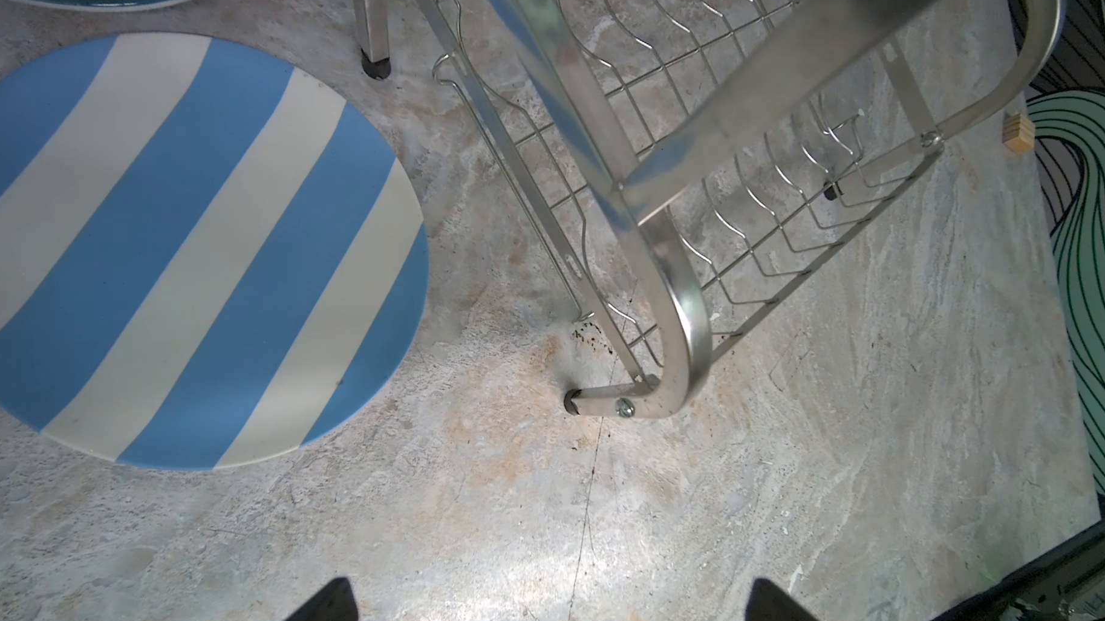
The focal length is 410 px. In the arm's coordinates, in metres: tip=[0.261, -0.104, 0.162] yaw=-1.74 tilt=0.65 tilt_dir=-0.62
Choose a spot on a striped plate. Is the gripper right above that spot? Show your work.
Striped plate: at (205, 254)
Where the gripper would land: (463, 484)
Error right in the image ≈ -0.132 m
Error up in the image ≈ 0.114 m
Image right, in the arm's axes = (cos(yaw), sin(yaw)) = (cos(-1.74), sin(-1.74)) = (-0.168, -0.986)
Image up, in the arm's axes = (-sin(yaw), cos(yaw)) = (0.986, -0.168)
Move = error right × image right + error up × image up = -0.132 × (-0.168, -0.986) + 0.114 × (0.986, -0.168) = (0.135, 0.111) m
Target = tip + move = (0.261, -0.104) + (0.135, 0.111) = (0.396, 0.007) m
Length of the move = √(0.135² + 0.111²) = 0.175 m
Lined up (within 0.02 m)? 0.175 ≥ 0.02, so no
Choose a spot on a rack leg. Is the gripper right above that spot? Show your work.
Rack leg: at (371, 22)
Where the gripper would land: (463, 484)
Error right in the image ≈ -0.057 m
Error up in the image ≈ 0.226 m
Image right, in the arm's axes = (cos(yaw), sin(yaw)) = (cos(-1.74), sin(-1.74)) = (-0.168, -0.986)
Image up, in the arm's axes = (-sin(yaw), cos(yaw)) = (0.986, -0.168)
Move = error right × image right + error up × image up = -0.057 × (-0.168, -0.986) + 0.226 × (0.986, -0.168) = (0.232, 0.018) m
Target = tip + move = (0.261, -0.104) + (0.232, 0.018) = (0.493, -0.086) m
Length of the move = √(0.232² + 0.018²) = 0.233 m
Lined up (within 0.02 m)? 0.233 ≥ 0.02, so no
